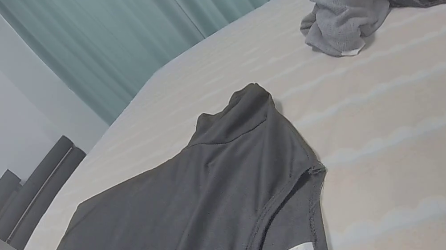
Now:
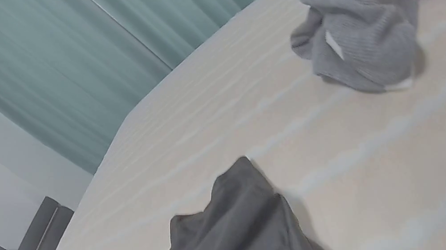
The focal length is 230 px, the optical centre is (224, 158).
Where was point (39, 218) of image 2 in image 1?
[53, 155]
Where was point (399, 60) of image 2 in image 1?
[348, 36]
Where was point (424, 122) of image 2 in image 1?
[355, 69]
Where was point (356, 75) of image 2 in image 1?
[326, 44]
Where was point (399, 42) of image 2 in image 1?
[349, 26]
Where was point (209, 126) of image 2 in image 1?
[233, 74]
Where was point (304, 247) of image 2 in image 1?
[276, 116]
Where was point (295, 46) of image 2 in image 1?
[303, 28]
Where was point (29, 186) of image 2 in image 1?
[49, 123]
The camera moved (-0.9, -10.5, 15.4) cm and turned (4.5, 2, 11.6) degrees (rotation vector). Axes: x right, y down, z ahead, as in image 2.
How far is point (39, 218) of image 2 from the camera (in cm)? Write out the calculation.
Same point in image 1: (53, 155)
Lens distortion: too large to triangulate
Depth ≈ 173.2 cm
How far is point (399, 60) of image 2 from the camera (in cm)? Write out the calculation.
Same point in image 1: (348, 36)
Lens distortion: too large to triangulate
Depth ≈ 15.1 cm
